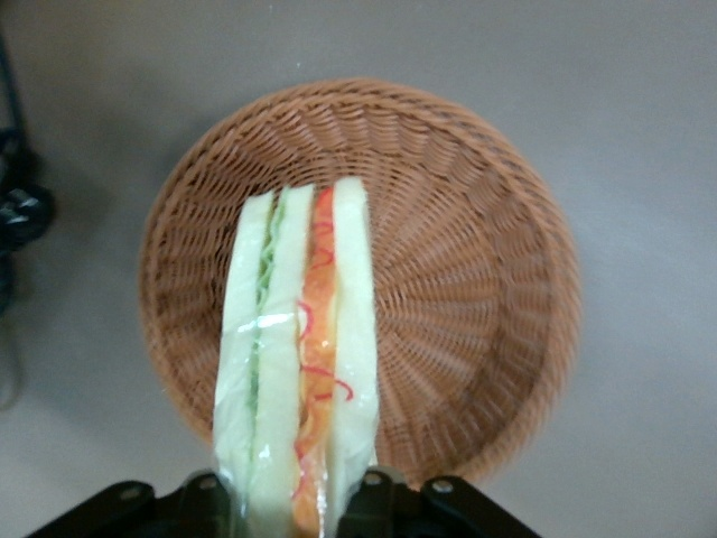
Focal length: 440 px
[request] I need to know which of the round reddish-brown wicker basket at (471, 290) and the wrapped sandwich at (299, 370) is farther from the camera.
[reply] The round reddish-brown wicker basket
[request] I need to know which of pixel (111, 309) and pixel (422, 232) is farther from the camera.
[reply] Pixel (111, 309)
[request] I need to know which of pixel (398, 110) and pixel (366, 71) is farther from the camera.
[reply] Pixel (366, 71)
